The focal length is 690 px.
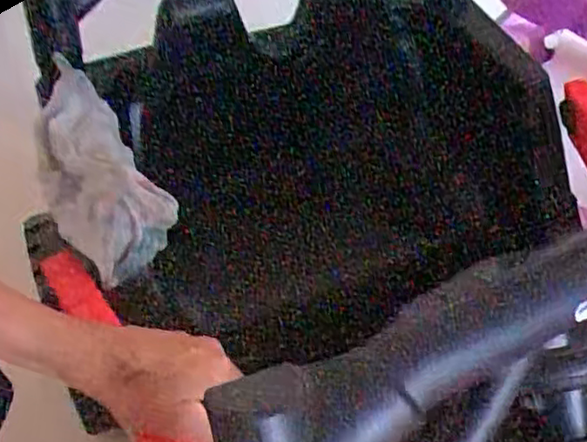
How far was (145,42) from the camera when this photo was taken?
619 mm

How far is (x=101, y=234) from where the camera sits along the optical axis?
0.516 meters

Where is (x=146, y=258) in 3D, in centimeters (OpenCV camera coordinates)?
(-11.5, 2.9, 54.4)

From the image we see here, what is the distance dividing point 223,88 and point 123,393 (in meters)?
0.291

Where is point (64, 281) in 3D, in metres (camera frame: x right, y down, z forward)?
(-0.172, 0.045, 0.522)

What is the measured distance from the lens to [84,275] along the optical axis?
522 mm

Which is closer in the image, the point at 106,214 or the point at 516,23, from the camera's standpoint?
the point at 106,214

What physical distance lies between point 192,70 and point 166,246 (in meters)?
0.163

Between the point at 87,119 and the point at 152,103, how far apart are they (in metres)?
0.084

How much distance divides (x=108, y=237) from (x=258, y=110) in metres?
0.184

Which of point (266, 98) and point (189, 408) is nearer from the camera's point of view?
point (189, 408)

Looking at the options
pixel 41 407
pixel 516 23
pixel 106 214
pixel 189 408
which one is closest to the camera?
pixel 189 408

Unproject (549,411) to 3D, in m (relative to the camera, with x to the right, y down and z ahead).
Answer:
(0.146, 0.109, 0.393)

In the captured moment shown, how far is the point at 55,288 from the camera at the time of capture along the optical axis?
524mm

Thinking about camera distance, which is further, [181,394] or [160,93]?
[160,93]

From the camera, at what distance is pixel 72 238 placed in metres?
0.525

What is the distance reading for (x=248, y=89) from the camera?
600mm

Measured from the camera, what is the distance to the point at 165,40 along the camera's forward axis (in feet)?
1.990

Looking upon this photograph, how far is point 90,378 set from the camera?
0.422 meters

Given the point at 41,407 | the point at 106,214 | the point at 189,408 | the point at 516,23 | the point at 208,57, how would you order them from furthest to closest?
the point at 516,23 > the point at 41,407 > the point at 208,57 > the point at 106,214 > the point at 189,408

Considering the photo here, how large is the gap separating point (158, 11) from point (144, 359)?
30.8 cm

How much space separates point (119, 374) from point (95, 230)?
130 mm

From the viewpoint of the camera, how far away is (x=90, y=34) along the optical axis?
2.096ft
